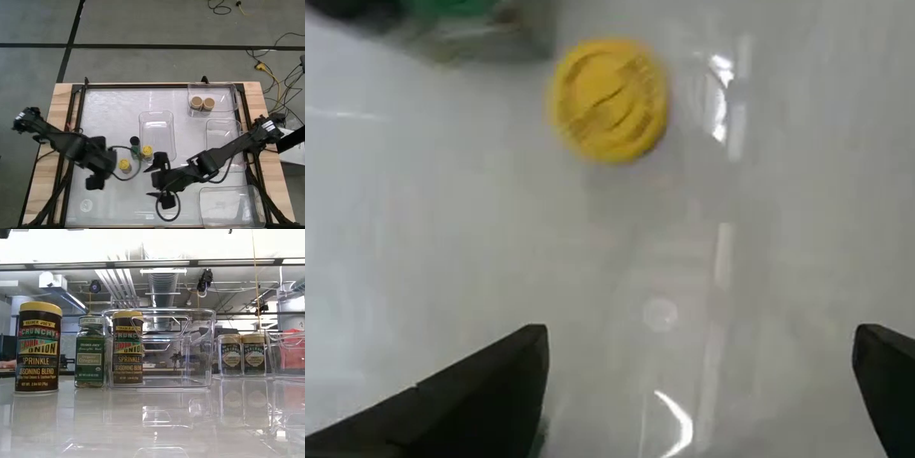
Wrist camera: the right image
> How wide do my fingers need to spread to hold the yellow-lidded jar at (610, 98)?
About 4.4 cm.
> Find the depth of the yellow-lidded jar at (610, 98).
About 18.4 cm.
